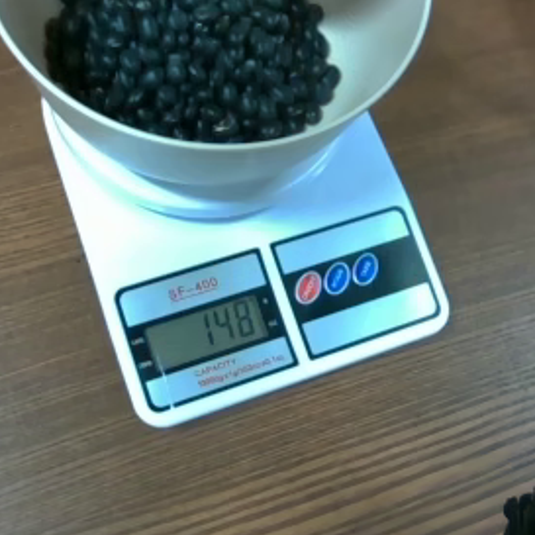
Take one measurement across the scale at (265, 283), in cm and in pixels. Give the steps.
Actual size ≈ 15.0 cm
Edge pixels: (92, 270), (393, 170)
Apparent size = √((393 - 92)² + (270 - 170)²) = 317 px
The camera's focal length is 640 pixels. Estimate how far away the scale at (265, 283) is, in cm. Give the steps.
Depth = focal length · actual size / apparent size = 640 · 15.0 / 317 = 30.3 cm
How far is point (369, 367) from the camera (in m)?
0.301
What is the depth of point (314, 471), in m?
0.285
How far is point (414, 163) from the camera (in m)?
0.336
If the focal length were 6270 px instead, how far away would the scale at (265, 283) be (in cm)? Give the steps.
Depth = focal length · actual size / apparent size = 6270 · 15.0 / 317 = 296.7 cm
